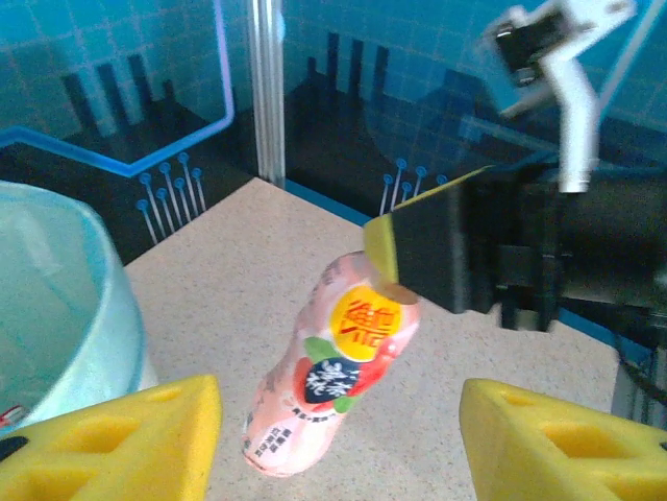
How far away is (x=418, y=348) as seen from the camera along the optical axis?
22.64 inches

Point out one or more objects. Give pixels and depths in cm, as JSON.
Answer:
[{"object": "pink bottle", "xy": [334, 381], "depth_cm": 23.9}]

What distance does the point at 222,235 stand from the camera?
2.343 feet

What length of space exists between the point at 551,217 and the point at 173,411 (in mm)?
132

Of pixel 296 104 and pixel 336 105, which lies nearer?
pixel 336 105

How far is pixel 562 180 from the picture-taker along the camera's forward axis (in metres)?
0.156

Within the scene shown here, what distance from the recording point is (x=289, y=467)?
275 mm

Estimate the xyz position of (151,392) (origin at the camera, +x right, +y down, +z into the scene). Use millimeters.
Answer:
(-36, 28, 80)

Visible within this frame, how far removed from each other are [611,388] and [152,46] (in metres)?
0.768

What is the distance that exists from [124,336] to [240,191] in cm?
57.2

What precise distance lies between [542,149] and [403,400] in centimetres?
37.6

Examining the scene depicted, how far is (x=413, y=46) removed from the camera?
0.555 m

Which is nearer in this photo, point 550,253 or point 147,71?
point 550,253

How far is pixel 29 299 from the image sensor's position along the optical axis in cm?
33.9

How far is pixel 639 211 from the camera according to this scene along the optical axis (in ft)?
0.485

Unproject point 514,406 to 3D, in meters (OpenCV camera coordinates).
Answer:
(0.033, 0.029, 0.074)

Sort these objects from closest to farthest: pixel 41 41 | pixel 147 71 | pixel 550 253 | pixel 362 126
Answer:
1. pixel 550 253
2. pixel 41 41
3. pixel 147 71
4. pixel 362 126

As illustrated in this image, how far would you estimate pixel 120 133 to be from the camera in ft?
1.795
